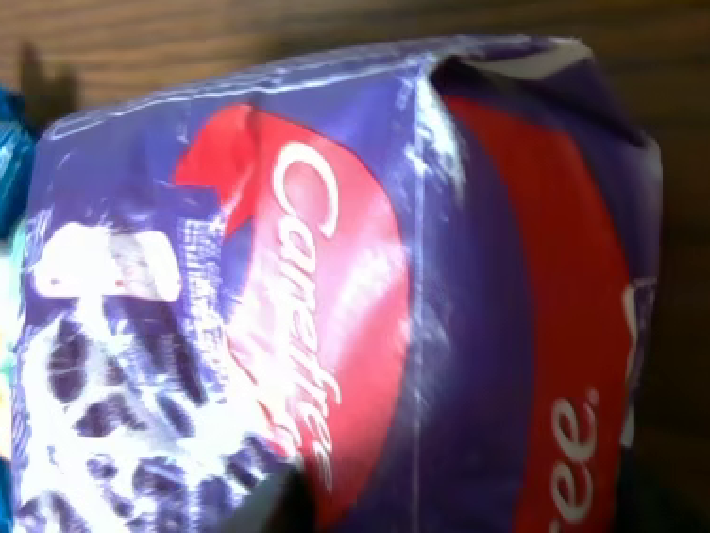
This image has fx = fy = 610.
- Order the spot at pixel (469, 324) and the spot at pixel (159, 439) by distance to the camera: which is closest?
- The spot at pixel (469, 324).
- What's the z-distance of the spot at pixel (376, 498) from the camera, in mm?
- Around 67 millimeters.
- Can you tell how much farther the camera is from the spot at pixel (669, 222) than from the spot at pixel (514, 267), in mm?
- Around 26 millimeters.
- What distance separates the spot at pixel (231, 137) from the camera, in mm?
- Around 79 millimeters.
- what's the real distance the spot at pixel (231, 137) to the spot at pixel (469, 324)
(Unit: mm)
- Around 38 millimeters.
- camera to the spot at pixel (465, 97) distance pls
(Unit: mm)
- Around 61 millimeters.
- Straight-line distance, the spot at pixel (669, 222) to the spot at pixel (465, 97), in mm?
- Around 47 millimeters.
